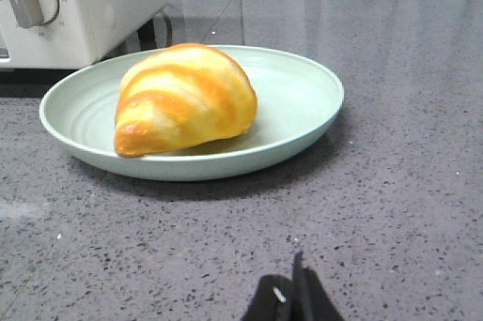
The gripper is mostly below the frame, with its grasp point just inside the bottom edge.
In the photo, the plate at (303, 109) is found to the right of the gripper.
